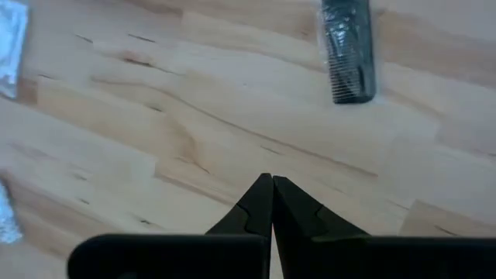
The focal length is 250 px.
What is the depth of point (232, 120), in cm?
21.0
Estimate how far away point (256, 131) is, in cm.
20.6
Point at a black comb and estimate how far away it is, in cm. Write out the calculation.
Pixel: (348, 51)
Edge pixels: (328, 52), (372, 48)
Size in the image = √((372 − 328)² + (52 − 48)²) = 44 px
Real size ≈ 2.9 cm
Depth = focal length × real size ÷ size in the image = 250 × 2.9 ÷ 44 = 16.5 cm
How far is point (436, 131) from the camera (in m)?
0.17
